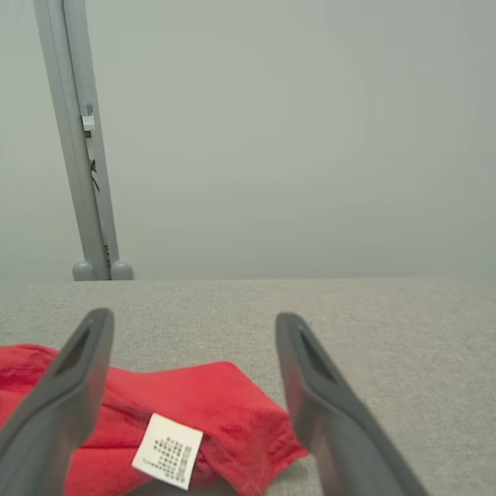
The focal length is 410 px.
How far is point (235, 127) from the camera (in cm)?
60.6
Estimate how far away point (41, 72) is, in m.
0.585
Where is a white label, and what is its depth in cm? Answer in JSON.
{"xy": [165, 455], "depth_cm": 18.3}
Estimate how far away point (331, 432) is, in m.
0.074
